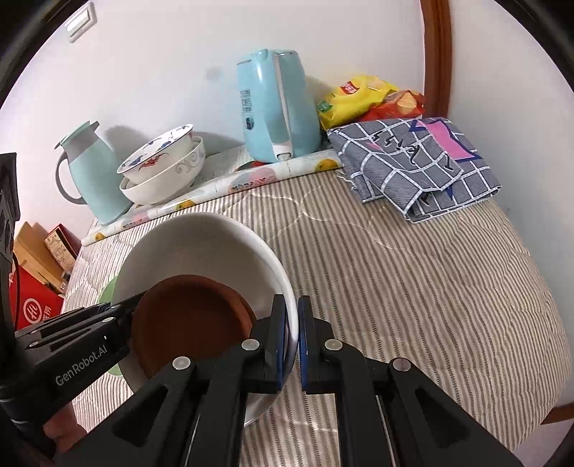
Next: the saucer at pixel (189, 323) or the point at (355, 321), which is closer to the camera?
The saucer at pixel (189, 323).

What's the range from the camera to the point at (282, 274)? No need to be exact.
10cm.

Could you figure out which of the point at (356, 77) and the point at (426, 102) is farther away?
The point at (426, 102).

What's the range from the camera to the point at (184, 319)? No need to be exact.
11cm.

